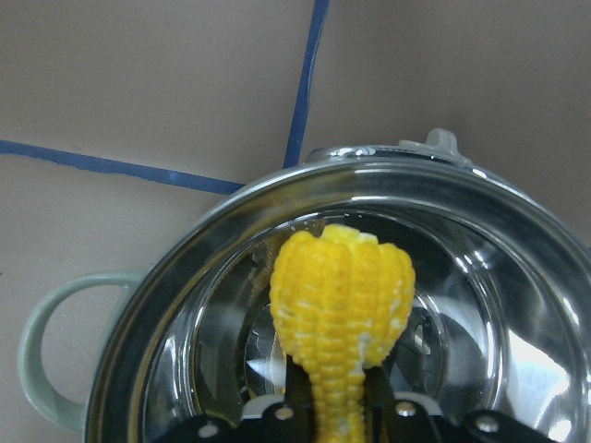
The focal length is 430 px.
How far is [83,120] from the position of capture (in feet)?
0.930

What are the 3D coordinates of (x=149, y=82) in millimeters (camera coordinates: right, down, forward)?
(-100, -92, 284)

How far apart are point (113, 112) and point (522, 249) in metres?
0.256

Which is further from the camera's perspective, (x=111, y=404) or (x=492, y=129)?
(x=492, y=129)

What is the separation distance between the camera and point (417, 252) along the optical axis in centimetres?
24.0

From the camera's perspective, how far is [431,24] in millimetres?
291

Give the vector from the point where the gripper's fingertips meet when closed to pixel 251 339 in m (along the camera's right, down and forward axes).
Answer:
(-0.039, 0.009, 0.082)

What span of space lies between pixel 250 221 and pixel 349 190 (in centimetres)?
3.9

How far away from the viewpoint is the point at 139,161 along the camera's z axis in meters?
0.287

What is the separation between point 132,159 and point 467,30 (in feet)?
0.802

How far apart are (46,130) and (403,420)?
0.283 metres

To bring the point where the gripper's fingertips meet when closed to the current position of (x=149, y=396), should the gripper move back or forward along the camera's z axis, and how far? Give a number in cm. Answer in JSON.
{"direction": "forward", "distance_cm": 4.6}

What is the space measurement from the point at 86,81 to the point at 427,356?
0.279 metres

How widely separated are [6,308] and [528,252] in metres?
0.320

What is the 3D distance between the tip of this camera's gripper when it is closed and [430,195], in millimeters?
80

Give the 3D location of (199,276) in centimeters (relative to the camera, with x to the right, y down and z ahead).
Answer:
(-3.9, 2.1, 16.4)

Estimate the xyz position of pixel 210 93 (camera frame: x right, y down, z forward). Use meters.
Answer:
(-0.060, -0.085, 0.286)

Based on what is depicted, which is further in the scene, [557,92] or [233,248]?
[557,92]

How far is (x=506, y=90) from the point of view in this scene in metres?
0.296

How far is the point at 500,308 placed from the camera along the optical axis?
9.17 inches

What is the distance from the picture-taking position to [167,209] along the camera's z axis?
0.291m

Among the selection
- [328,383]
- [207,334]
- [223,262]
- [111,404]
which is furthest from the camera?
[207,334]

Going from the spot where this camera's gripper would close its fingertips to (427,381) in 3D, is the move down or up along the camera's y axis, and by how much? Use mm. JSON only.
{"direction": "down", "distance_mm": 39}

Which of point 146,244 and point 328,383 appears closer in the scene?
point 328,383

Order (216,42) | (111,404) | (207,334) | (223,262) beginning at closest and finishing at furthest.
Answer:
(111,404)
(223,262)
(207,334)
(216,42)

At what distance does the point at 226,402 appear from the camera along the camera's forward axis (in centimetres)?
24.4

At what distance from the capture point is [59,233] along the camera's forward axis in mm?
288
